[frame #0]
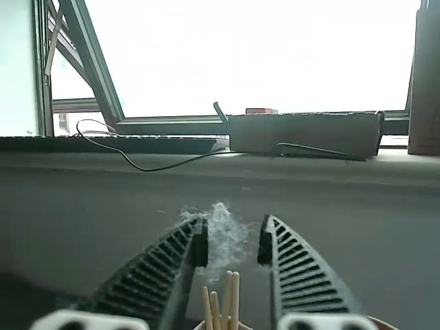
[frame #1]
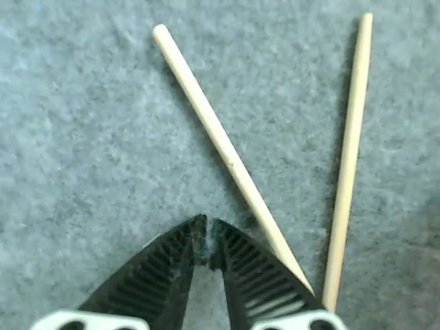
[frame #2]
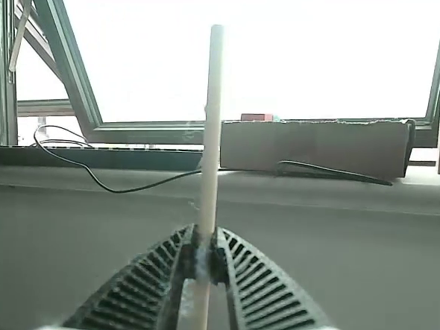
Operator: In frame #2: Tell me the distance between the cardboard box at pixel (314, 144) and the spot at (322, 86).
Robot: 16.5 inches
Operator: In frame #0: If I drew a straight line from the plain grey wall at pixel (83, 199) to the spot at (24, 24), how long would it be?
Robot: 17.0 inches
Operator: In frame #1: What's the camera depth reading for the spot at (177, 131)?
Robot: 4.5 inches
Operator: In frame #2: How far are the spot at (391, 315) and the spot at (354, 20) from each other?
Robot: 19.6 inches
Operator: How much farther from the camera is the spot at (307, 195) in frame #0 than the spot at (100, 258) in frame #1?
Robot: 11.5 inches
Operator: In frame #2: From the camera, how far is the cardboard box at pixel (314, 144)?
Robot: 12.7 inches
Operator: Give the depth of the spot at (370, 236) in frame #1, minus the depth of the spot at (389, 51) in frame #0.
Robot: -20.5 inches
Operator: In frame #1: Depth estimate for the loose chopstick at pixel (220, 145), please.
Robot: 4.4 inches
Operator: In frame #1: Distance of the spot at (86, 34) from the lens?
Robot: 4.1 inches
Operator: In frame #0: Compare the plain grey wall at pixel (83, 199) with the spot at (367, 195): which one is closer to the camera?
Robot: the spot at (367, 195)
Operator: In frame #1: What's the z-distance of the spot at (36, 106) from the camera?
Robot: 4.2 inches
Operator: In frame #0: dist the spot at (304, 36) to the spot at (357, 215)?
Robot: 17.9 inches
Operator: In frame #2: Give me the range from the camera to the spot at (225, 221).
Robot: 15.2 inches
